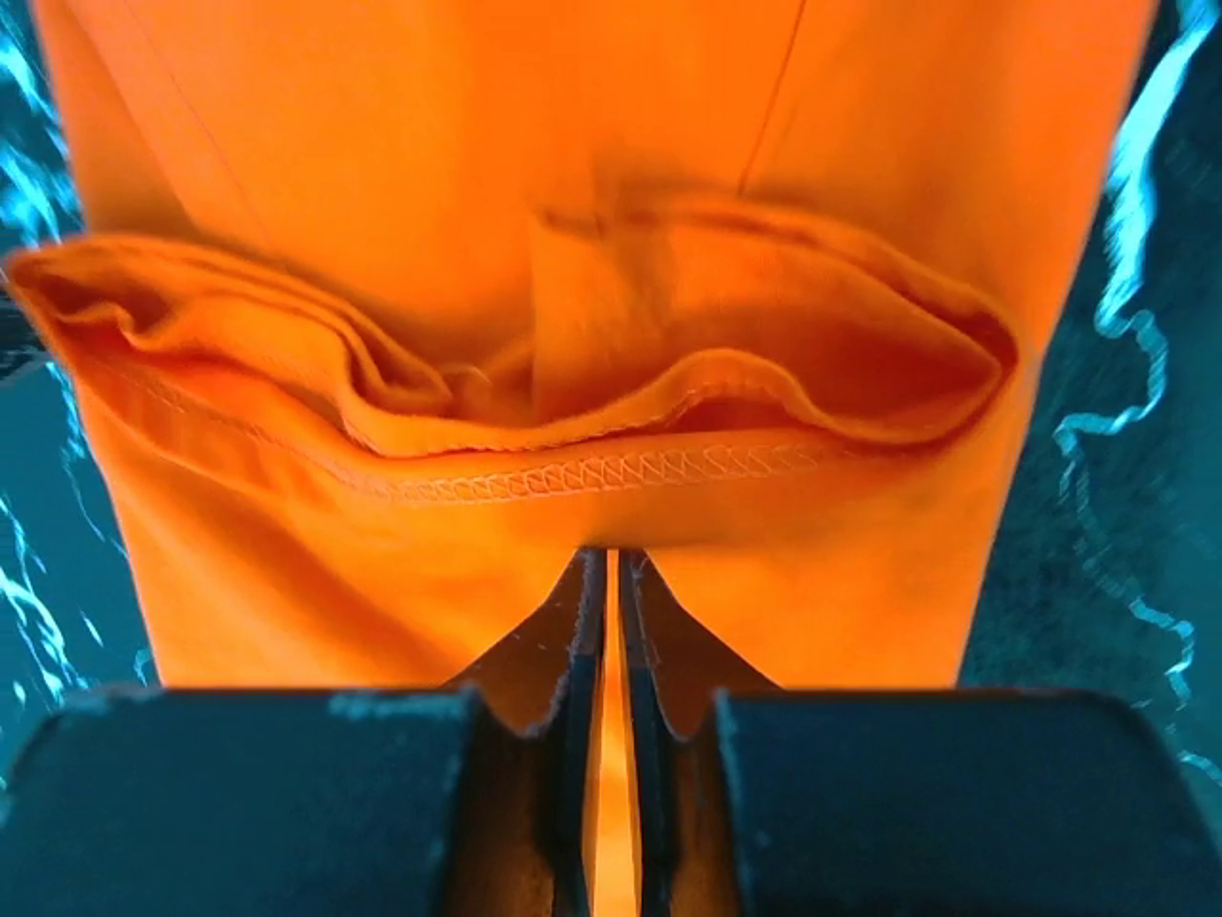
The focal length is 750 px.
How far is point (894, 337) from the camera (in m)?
0.14
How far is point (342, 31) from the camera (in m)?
0.14
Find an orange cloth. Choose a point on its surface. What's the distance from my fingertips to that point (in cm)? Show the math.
Where the fingertips would meet: at (609, 564), depth ≈ 14.9 cm
Orange cloth: at (443, 295), depth ≈ 15.8 cm
Ahead = object depth - fingertip depth = 15.8 - 14.9 = 0.9 cm
Right of the fingertips ≈ -3.5 cm
Down from the fingertips ≈ -5.6 cm
Total distance = sqrt(ahead^2 + right^2 + down^2) = sqrt(0.9^2 + (-3.5)^2 + (-5.6)^2) = 6.7 cm
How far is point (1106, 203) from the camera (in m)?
0.13
